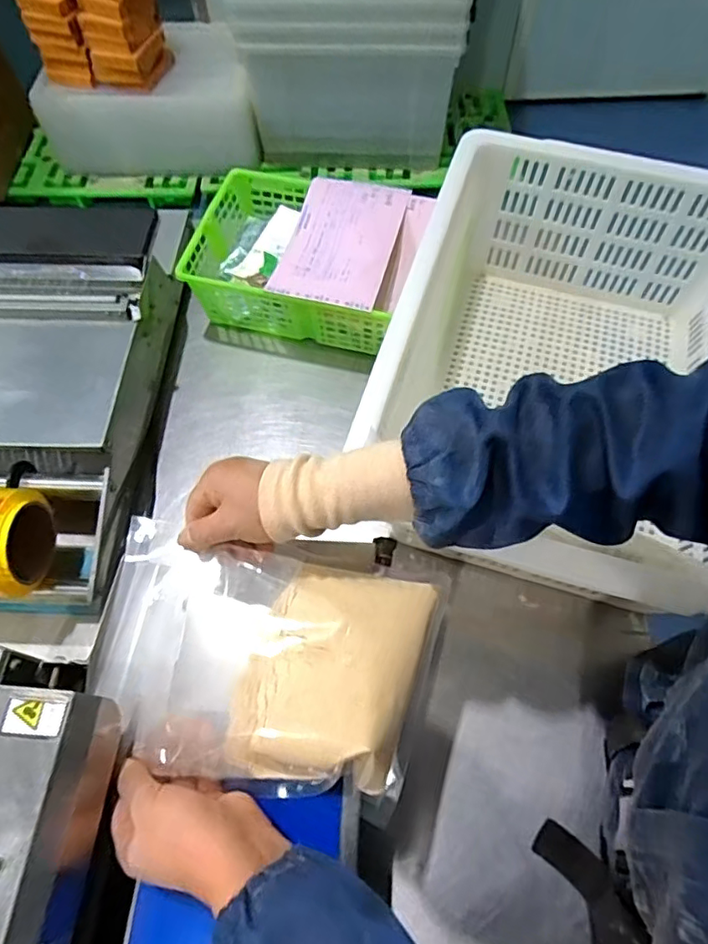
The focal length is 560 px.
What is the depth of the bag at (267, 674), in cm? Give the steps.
Edges: (112, 634), (415, 687)
Physical size ~ 22.4 cm
Size in the image = sqrt((415 - 112)**2 + (687 - 634)**2) = 308 px
Depth = focal length * physical size / size in the image = 560 * 22.4 / 308 = 40.7 cm
